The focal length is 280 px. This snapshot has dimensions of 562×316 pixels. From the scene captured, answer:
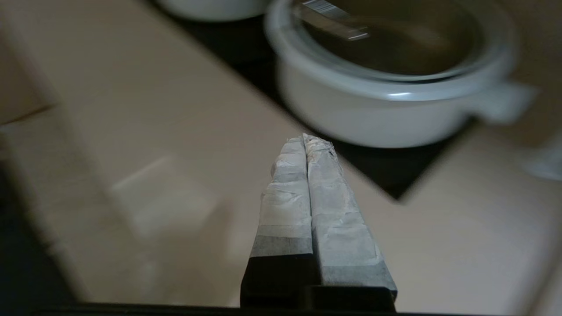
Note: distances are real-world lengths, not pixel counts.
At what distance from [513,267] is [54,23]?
92.5 centimetres

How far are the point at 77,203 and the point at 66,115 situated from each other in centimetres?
17.7

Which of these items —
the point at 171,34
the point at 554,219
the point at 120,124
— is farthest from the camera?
the point at 171,34

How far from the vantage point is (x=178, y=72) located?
0.496 m

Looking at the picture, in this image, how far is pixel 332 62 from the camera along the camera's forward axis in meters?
0.341

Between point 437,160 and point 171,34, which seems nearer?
point 437,160

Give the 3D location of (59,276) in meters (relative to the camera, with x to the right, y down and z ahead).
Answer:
(-0.251, 0.130, 0.309)

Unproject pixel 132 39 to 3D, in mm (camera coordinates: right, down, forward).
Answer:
(-304, -247, 559)

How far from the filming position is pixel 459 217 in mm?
351

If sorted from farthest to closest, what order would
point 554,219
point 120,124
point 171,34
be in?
1. point 171,34
2. point 120,124
3. point 554,219

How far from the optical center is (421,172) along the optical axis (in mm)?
388

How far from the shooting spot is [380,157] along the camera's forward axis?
1.319 feet

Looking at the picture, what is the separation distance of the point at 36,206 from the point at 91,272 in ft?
0.441

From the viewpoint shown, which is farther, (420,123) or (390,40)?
(390,40)

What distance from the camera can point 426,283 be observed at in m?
0.311

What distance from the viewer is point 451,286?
308 millimetres

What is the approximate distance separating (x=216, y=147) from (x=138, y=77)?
221 millimetres

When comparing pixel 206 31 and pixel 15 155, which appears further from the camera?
pixel 206 31

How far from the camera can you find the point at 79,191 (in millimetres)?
370

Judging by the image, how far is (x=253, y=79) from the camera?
0.486 meters

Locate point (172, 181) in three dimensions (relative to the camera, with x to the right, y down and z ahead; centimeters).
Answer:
(-14.9, 2.8, 37.8)

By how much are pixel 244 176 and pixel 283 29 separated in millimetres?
209

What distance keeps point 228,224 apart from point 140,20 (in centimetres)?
52.0
